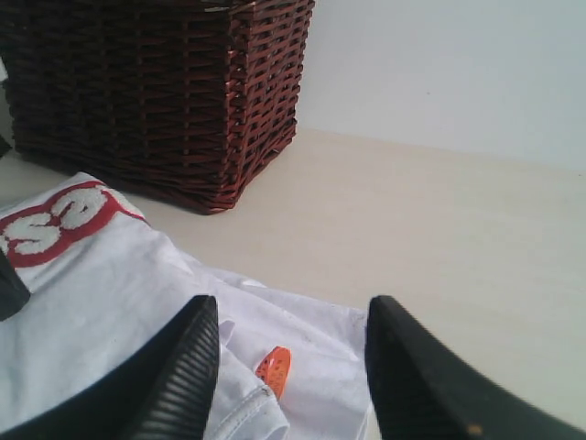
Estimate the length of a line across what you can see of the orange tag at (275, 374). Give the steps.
Actual span ~ 2.1 cm
Edge pixels: (266, 383), (290, 361)
Span in the image = sqrt((290 - 266)**2 + (383 - 361)**2) = 33 px
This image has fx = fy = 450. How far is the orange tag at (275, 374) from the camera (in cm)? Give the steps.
Depth = focal length * actual span / span in the image = 450 * 2.1 / 33 = 28.6 cm
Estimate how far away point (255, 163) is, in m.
0.51
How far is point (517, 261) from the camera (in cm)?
45.2
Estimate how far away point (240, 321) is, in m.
0.34
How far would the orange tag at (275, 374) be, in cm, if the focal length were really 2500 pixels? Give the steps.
Depth = focal length * actual span / span in the image = 2500 * 2.1 / 33 = 159.1 cm
